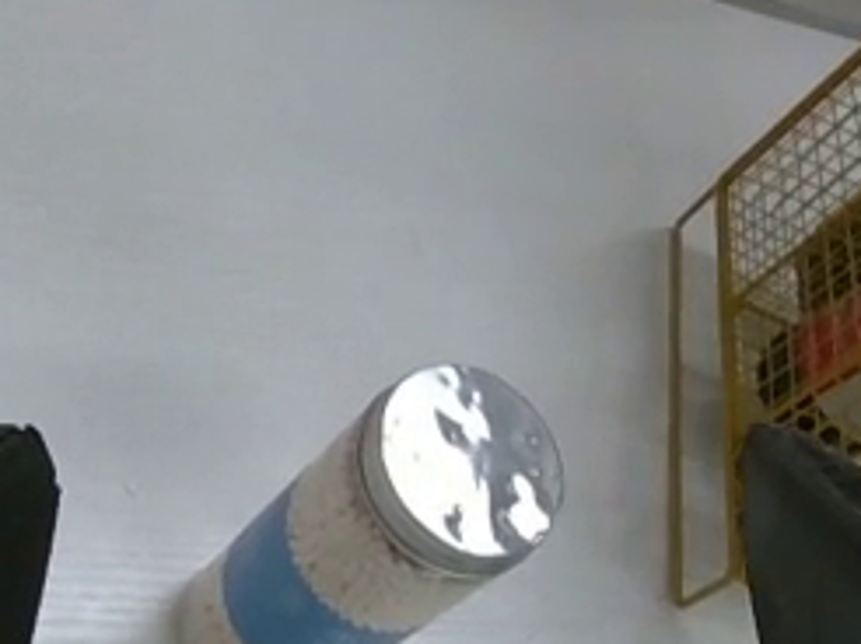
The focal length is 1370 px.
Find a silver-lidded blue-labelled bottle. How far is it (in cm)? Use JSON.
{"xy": [432, 495], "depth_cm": 35.1}
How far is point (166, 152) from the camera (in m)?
0.556
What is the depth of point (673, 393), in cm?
62.9
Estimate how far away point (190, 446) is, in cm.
49.3
